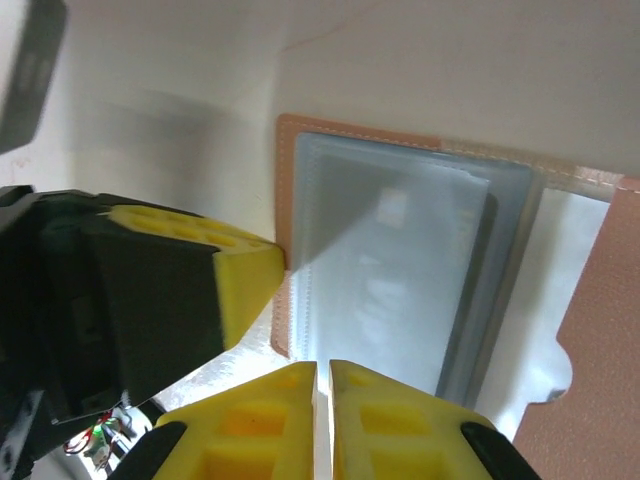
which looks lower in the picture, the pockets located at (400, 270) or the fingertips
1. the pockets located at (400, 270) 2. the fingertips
2
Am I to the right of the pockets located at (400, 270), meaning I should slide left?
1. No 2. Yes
1
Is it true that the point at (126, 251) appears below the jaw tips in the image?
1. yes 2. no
2
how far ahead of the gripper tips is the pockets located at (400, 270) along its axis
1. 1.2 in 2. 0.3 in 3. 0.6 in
1
